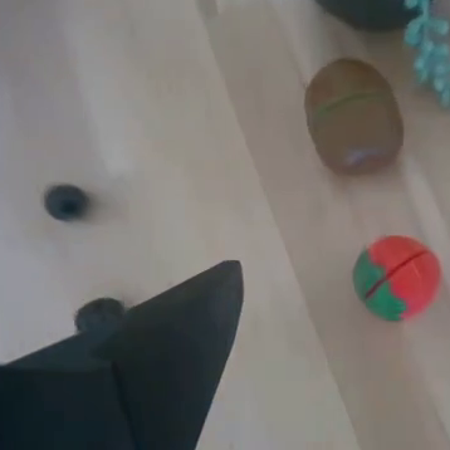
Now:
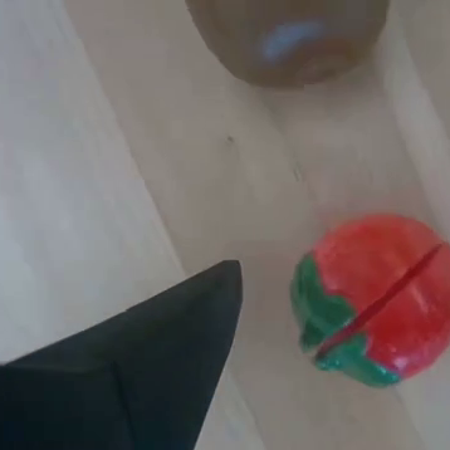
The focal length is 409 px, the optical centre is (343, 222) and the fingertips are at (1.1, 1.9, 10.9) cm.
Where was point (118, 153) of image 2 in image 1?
[262, 205]
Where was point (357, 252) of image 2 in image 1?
[385, 247]
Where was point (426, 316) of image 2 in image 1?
[419, 278]
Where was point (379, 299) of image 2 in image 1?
[395, 266]
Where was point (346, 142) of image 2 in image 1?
[381, 204]
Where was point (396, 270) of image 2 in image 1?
[403, 255]
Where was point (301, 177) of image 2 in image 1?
[356, 221]
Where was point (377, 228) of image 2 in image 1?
[395, 239]
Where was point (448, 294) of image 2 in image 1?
[430, 272]
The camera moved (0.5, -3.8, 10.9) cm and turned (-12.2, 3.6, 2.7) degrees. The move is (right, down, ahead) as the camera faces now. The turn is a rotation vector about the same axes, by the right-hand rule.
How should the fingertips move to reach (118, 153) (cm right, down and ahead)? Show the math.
Match in image 1: (262, 205)
Lens distortion: small
Corrected for the turn = (262, 205) rotated by (12.2, -3.6, -2.7) degrees = (229, 119)
Disparity in x = 229 - 118 = 111 px
Pixels from centre = 229 - 343 = -114 px
Depth = (focal length * move right - pixels from centre * move ahead) / disparity = (409 * 0.5 - (-114) * 10.9) / 111 = (204.5 - (-1242.6)) / 111 = 1447.1 / 111 = 13.0 cm
Right of the camera = (x - centre x) * depth / focal length = (118 - 343) * 13.0 / 409 = -7.2 cm
Down from the camera = (y - centre y) * depth / focal length = (153 - 222) * 13.0 / 409 = -2.2 cm
Offset = (right, down, depth) - fingertips = (-7.2, -2.2, 13.0) - (1.1, 1.9, 10.9) = (-8.3, -4.1, 2.1) cm
If I closed now, would that point be between the fingertips? no
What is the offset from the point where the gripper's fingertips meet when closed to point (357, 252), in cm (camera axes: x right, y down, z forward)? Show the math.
Match in image 1: (385, 247)
Lens distortion: small
Corrected for the turn = (385, 247) rotated by (12.2, -3.6, -2.7) degrees = (358, 158)
Disparity in y = 158 - 252 = -94 px
Pixels from centre = 158 - 222 = -64 px
Depth = (focal length * move down - pixels from centre * move ahead) / disparity = (409 * (-3.8) - (-64) * 10.9) / (-94) = (-1554.2 - (-697.6)) / (-94) = -856.6 / (-94) = 9.1 cm
Right of the camera = (x - centre x) * depth / focal length = (357 - 343) * 9.1 / 409 = 0.3 cm
Down from the camera = (y - centre y) * depth / focal length = (252 - 222) * 9.1 / 409 = 0.7 cm
Offset = (right, down, depth) - fingertips = (0.3, 0.7, 9.1) - (1.1, 1.9, 10.9) = (-0.8, -1.2, -1.8) cm
If I closed now, would that point be between the fingertips? maybe
